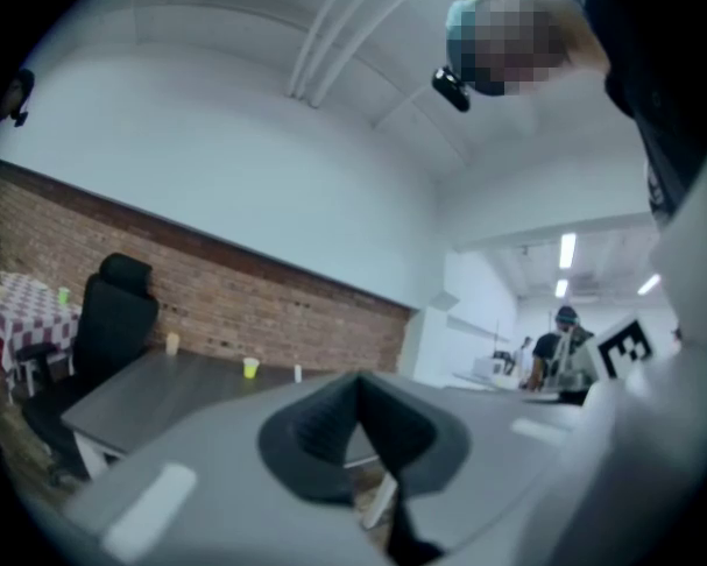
depth of the surface at (514, 355)

Depth: 250.8 centimetres.

Need the camera-distance difference: the surface at (432, 181) minus the surface at (262, 231).

Approximately 104.6 centimetres.

Could you estimate how far the surface at (263, 289) is from the camera?

I'd estimate 100.8 centimetres.

Tell me the distance from the viewpoint to the surface at (384, 171).

The depth is 146.6 centimetres.

I'd like the distance from the camera to the surface at (334, 233).

That's 115.2 centimetres.

Estimate depth: the surface at (296, 146).

It's roughly 101.3 centimetres from the lens.

